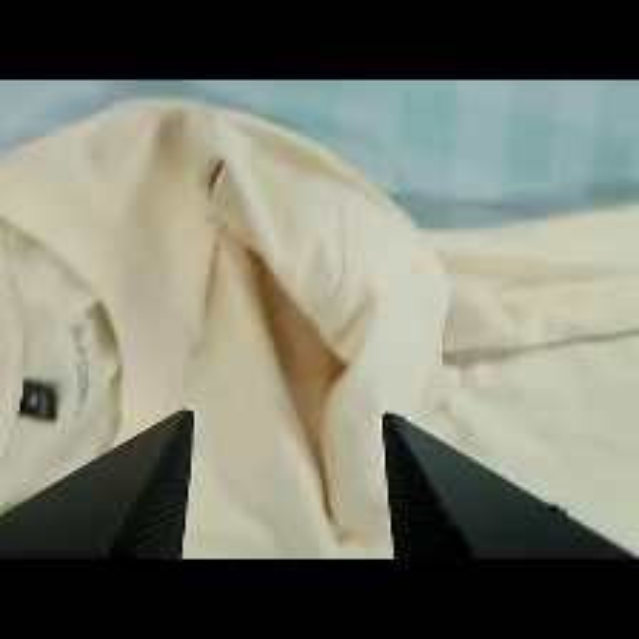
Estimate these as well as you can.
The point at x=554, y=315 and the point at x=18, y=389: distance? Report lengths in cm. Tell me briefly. roughly 32 centimetres
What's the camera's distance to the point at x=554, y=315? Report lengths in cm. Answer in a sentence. The depth is 44 centimetres.
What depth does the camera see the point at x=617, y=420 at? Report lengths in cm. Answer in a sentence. The depth is 49 centimetres.
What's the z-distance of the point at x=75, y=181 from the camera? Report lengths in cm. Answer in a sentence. Its depth is about 29 centimetres.
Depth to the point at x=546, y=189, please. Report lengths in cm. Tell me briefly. Around 43 centimetres.
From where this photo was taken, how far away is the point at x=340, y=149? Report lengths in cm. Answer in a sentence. It's roughly 36 centimetres from the lens.
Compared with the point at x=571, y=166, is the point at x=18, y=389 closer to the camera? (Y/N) Y
